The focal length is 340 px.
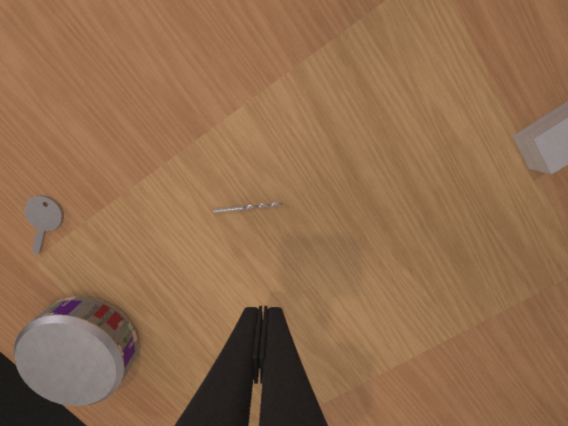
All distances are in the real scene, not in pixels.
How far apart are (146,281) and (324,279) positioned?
145mm

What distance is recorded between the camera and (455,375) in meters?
0.302

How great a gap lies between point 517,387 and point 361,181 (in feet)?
0.781

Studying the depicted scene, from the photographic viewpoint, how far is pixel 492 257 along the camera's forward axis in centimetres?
26.8

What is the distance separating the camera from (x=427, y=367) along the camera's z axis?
0.300m

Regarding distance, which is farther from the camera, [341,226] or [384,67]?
[341,226]

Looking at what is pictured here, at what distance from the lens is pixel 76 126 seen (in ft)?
0.802

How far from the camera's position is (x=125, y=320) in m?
0.283

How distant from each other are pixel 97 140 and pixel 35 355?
169 mm

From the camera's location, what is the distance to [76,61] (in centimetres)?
23.2

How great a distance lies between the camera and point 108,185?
10.11 inches

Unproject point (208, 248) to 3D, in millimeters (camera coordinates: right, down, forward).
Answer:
(-59, 28, 270)

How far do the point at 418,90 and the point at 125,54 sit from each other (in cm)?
19.9

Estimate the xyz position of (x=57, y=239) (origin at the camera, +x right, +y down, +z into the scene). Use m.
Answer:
(-0.178, 0.021, 0.270)

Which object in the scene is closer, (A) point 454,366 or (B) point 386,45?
(B) point 386,45

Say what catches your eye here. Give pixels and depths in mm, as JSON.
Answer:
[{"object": "key", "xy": [43, 217], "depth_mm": 262}, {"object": "can", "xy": [76, 351], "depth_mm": 259}, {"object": "block", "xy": [546, 141], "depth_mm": 220}]

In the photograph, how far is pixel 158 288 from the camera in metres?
0.281

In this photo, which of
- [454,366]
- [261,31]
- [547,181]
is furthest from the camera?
[454,366]
